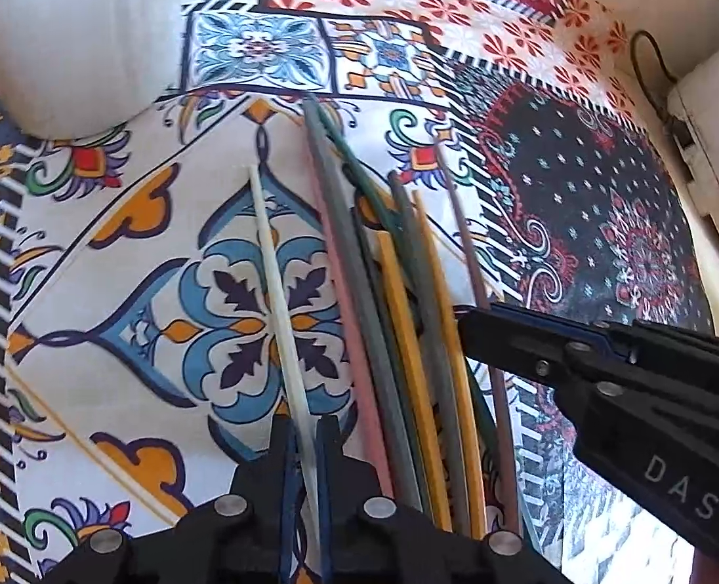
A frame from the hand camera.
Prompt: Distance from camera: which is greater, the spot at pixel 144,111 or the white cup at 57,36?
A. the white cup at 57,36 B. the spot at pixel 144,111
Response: B. the spot at pixel 144,111

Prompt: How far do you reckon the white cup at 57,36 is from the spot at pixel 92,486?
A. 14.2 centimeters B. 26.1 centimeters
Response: A. 14.2 centimeters

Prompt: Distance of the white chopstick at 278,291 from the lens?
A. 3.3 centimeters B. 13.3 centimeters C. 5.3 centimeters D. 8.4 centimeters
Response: B. 13.3 centimeters

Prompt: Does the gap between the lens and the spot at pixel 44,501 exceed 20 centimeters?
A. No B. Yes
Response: A. No

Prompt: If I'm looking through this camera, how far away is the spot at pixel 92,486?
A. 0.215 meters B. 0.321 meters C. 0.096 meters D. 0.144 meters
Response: C. 0.096 meters

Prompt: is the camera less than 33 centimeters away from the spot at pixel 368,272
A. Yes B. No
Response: A. Yes

